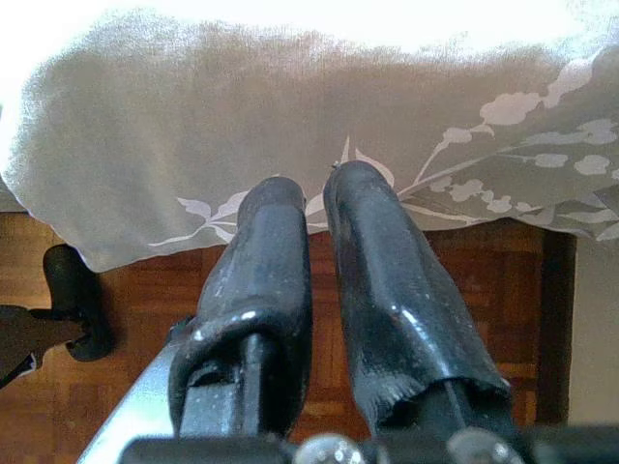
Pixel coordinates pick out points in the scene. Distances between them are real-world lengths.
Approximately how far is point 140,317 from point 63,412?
0.811ft

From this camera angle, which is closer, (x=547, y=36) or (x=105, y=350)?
(x=547, y=36)

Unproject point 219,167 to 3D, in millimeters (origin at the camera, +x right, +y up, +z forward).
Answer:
(-45, 31, 204)

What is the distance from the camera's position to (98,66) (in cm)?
15.3

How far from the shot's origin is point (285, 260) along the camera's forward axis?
0.204 feet

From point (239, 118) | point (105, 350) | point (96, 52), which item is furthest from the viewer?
point (105, 350)

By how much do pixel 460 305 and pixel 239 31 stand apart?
134 millimetres

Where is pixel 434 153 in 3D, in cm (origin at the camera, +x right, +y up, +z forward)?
(6.9, 4.0, 20.8)

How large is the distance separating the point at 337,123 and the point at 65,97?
0.12 m

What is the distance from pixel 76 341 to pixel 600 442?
850mm

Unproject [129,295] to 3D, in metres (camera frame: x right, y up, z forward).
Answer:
(-0.340, -0.130, 0.754)

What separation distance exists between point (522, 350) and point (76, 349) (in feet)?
2.78

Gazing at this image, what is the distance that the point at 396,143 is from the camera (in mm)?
200

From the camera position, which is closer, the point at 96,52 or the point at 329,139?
the point at 96,52

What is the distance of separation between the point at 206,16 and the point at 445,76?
100 millimetres

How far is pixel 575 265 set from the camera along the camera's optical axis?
0.65 meters

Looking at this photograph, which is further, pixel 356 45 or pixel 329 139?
pixel 329 139

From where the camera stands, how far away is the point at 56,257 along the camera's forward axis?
704mm

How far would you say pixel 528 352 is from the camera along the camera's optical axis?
2.447ft

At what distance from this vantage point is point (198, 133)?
0.18 meters

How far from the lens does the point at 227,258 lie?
6.7 centimetres

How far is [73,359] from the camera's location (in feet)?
2.51

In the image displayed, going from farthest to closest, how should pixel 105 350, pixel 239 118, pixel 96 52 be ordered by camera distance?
1. pixel 105 350
2. pixel 239 118
3. pixel 96 52
